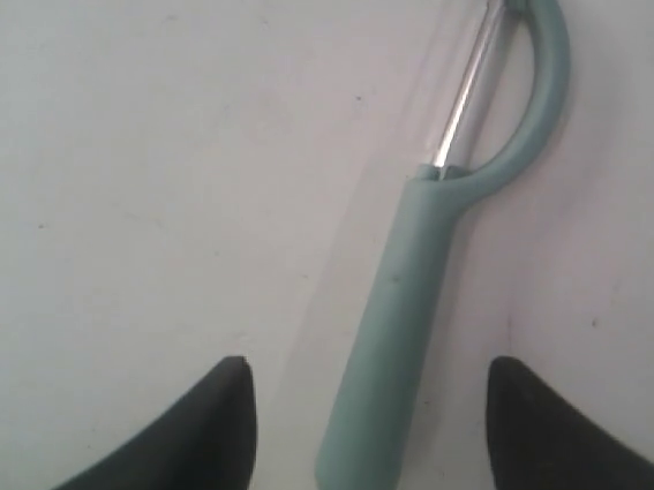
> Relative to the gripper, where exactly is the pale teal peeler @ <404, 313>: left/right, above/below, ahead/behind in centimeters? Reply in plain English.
1.1 centimeters right, 0.2 centimeters up and 4.0 centimeters forward.
